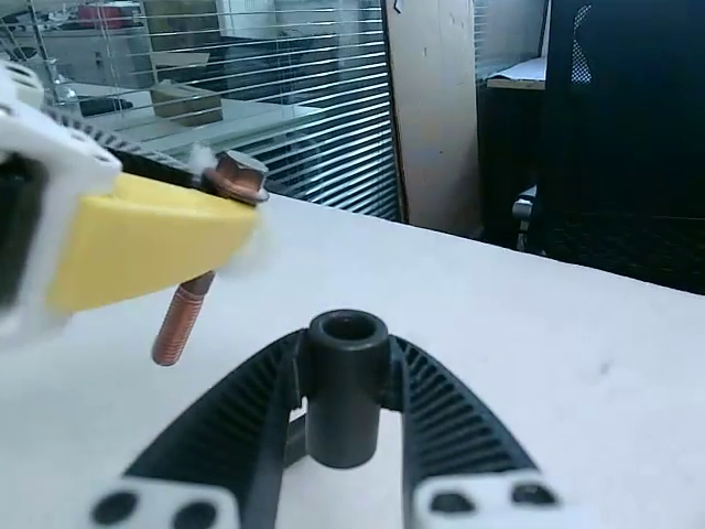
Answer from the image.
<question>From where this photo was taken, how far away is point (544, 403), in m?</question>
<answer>0.283 m.</answer>
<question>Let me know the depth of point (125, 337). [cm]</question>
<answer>34.4 cm.</answer>
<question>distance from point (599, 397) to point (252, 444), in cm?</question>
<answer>25.7 cm.</answer>
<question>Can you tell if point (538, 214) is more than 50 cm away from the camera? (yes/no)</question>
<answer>Yes.</answer>
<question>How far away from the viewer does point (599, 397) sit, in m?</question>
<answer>0.287 m.</answer>
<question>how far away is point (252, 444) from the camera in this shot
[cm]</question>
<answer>8.8 cm.</answer>
